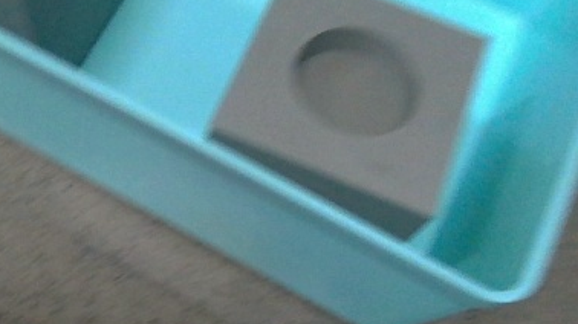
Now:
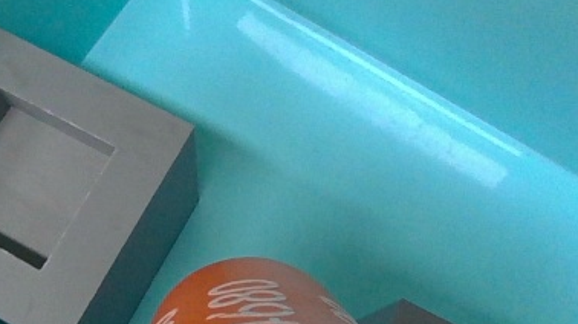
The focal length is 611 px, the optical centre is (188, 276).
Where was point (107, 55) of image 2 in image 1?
out of view
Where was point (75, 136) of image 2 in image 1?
out of view
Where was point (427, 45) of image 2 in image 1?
out of view
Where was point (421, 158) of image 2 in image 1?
out of view
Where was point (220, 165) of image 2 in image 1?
out of view
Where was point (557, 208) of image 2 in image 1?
out of view
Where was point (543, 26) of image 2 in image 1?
out of view
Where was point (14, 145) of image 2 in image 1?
out of view
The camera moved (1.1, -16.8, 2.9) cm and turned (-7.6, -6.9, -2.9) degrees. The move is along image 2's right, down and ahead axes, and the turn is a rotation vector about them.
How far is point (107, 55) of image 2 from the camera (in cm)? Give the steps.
In image 1: out of view, so can't triangulate
Depth ≈ 30.5 cm
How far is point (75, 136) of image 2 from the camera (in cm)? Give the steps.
In image 1: out of view, so can't triangulate
Depth ≈ 22.2 cm
